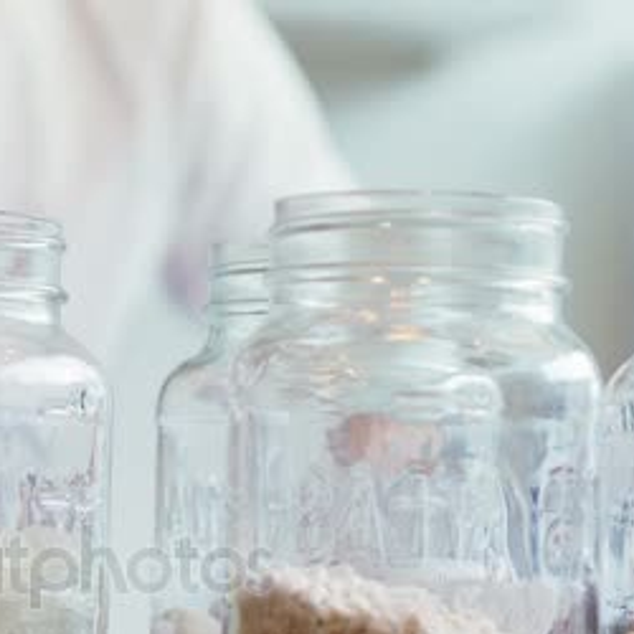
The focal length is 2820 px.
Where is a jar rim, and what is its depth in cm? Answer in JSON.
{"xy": [414, 209], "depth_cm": 83.8}
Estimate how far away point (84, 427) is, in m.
0.86
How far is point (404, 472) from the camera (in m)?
0.83
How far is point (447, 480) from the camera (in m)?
0.84
